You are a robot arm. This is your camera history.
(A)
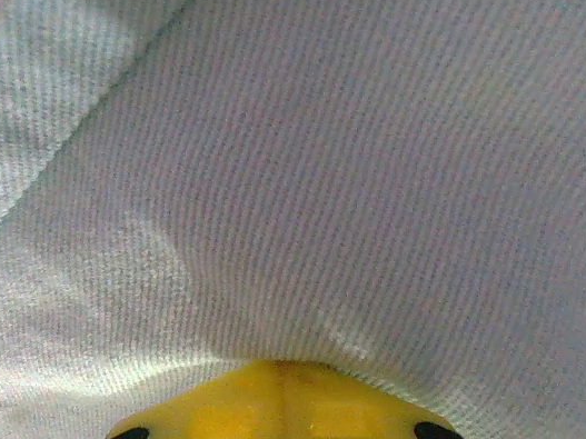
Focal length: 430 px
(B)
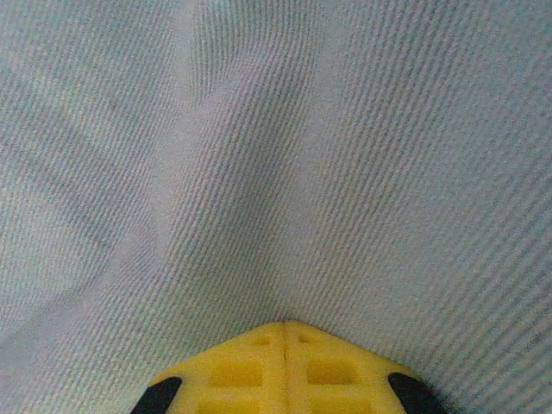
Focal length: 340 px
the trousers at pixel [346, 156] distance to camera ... 0.066 m
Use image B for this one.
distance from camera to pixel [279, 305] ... 0.087 m
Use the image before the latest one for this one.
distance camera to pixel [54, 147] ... 0.083 m
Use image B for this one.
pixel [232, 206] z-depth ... 0.080 m
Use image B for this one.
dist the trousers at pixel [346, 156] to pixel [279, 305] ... 0.043 m
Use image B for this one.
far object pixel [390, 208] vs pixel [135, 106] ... pixel [135, 106]
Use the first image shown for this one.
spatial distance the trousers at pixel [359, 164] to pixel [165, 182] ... 0.034 m
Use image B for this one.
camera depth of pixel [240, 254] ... 0.084 m
